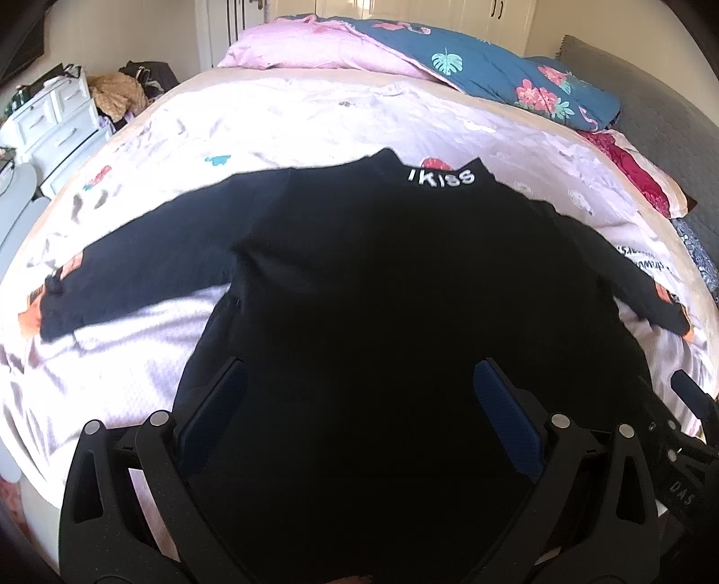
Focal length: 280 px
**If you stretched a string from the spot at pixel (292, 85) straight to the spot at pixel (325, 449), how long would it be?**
about 0.659 metres

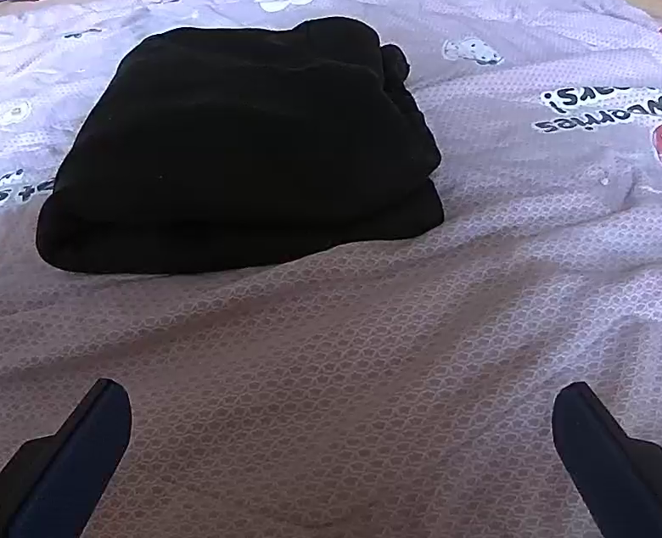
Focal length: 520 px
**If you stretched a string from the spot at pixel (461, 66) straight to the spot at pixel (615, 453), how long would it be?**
about 0.408 metres

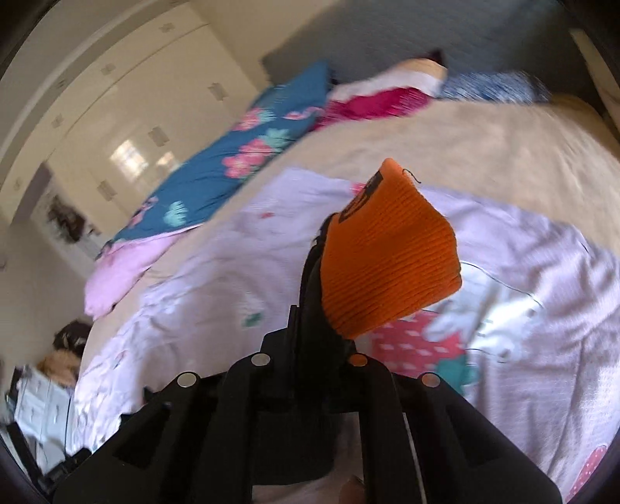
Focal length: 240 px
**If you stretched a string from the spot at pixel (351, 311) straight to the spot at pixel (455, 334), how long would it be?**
about 0.163 metres

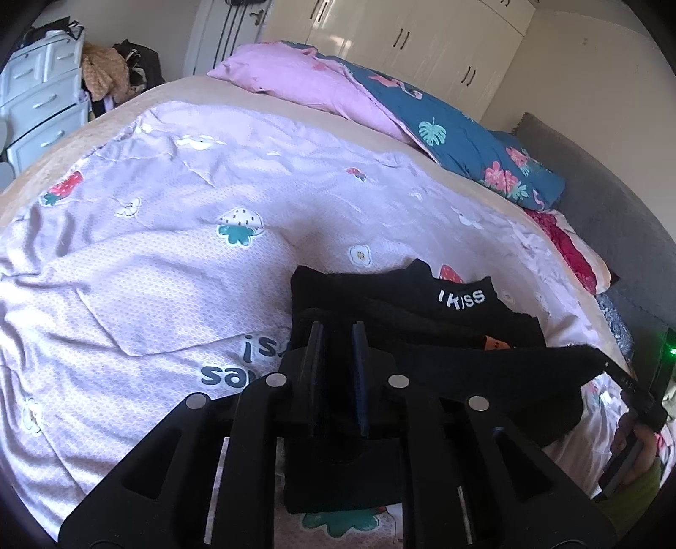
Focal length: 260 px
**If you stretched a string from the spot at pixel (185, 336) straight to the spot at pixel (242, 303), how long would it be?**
about 0.059 metres

